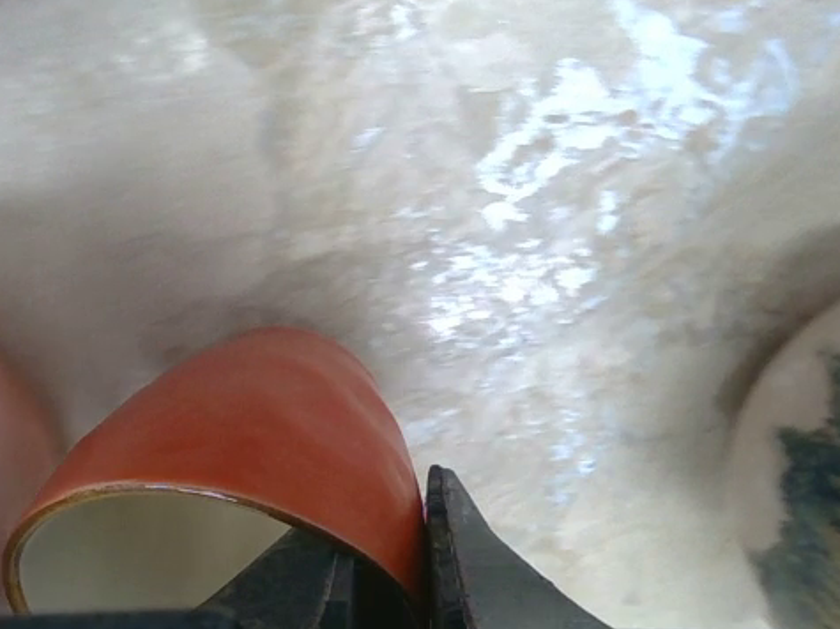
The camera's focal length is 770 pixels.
how far sideways is the orange mug at pixel (x=250, y=449) from the tool tip
Roughly is fine.
Left: 2 cm.
